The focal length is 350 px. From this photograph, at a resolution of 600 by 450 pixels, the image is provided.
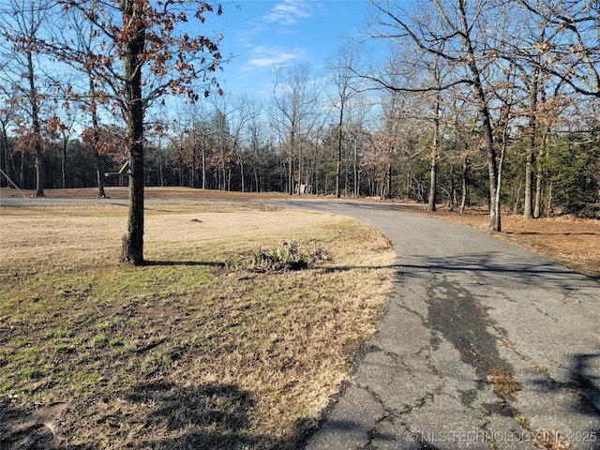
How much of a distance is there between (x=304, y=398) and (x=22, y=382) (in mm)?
2369

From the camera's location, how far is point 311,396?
2643 millimetres

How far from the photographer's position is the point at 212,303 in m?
4.77

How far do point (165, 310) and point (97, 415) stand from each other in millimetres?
2079

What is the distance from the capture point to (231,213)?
59.9ft

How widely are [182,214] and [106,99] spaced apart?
12.1 meters

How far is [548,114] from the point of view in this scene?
318 inches

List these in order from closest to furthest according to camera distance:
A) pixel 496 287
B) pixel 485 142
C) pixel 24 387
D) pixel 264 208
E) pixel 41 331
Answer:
pixel 24 387, pixel 41 331, pixel 496 287, pixel 485 142, pixel 264 208

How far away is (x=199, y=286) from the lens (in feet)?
18.1

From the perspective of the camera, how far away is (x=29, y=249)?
7656 mm

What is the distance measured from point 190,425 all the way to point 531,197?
18.7 meters

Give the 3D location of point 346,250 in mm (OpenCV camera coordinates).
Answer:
(1100, 611, 8258)

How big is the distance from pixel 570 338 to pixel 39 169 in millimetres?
29600

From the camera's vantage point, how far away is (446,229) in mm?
11859

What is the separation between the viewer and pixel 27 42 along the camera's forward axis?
5.26 meters

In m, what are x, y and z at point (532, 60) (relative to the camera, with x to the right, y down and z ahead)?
(3.77, -2.67, 5.66)

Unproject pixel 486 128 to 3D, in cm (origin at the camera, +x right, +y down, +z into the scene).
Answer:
(587, -303, 1099)

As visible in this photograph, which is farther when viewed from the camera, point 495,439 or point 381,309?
point 381,309

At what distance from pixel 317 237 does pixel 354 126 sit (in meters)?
31.9

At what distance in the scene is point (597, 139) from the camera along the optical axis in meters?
7.13

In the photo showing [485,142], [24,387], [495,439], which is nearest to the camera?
[495,439]

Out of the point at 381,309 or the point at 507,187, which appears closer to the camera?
the point at 381,309

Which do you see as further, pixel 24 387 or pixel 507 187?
pixel 507 187
